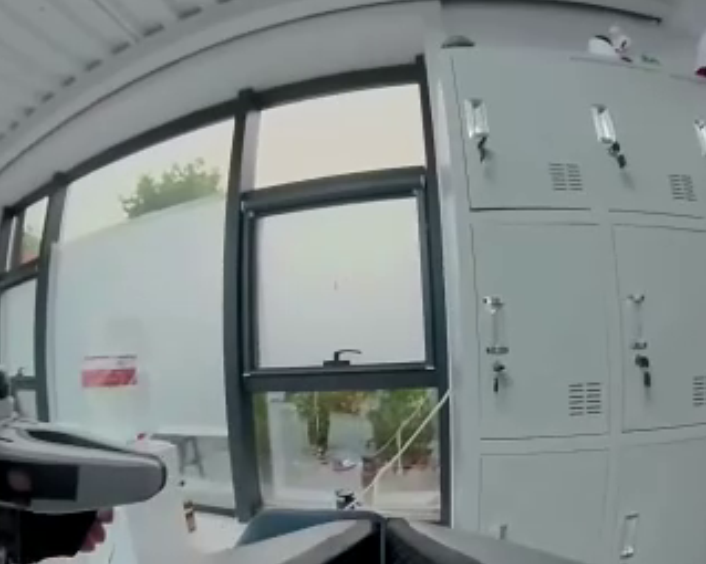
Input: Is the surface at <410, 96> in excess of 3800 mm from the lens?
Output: no
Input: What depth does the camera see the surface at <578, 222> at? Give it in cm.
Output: 61.6
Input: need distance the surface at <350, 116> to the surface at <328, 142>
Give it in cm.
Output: 19.2
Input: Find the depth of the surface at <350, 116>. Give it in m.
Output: 1.770
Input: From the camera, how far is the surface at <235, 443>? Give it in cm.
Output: 142.0
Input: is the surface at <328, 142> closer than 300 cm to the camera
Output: yes
